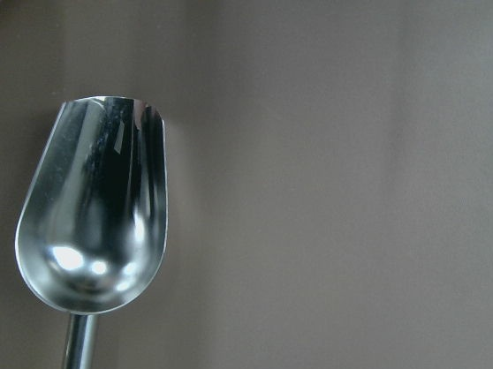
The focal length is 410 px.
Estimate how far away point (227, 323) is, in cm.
32.2
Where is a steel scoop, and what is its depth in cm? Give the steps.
Position in the image: (91, 233)
Edge pixels: (16, 237), (152, 278)
Apparent size = √((152 - 16)² + (278 - 237)²) = 142 px
Actual size ≈ 9.3 cm
Depth = focal length · actual size / apparent size = 410 · 9.3 / 142 = 26.9 cm
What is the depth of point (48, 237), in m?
0.273
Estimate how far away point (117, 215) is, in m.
0.278
